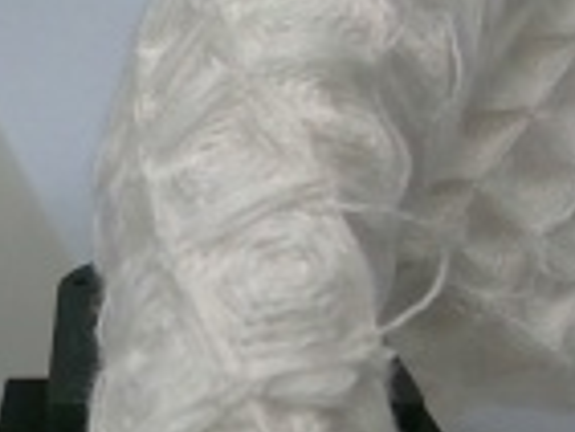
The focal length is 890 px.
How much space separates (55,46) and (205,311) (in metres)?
0.322

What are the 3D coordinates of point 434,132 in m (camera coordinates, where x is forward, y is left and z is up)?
(0.087, -0.013, 0.008)

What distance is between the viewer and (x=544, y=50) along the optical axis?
0.104 meters

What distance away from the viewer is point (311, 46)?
7.6cm

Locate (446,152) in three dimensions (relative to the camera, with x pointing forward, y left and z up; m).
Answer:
(0.094, -0.015, 0.006)

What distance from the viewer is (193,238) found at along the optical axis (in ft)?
0.230

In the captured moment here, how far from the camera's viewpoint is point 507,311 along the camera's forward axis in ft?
0.361

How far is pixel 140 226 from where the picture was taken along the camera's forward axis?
7.5cm

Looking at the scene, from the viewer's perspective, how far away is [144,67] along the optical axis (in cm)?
8.5

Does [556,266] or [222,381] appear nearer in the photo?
[222,381]

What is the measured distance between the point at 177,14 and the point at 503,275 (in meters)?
0.050

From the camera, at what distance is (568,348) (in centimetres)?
11.7

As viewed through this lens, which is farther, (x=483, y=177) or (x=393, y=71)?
(x=483, y=177)

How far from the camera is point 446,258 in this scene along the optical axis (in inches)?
4.06

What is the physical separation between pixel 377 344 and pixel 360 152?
0.052 ft

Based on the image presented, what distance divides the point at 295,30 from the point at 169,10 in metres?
0.016

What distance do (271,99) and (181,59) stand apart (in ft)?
0.038

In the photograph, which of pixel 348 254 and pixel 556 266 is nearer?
pixel 348 254

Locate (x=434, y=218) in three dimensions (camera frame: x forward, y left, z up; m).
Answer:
(0.104, -0.016, 0.000)

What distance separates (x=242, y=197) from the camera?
7.1cm

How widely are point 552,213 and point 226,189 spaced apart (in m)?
0.051
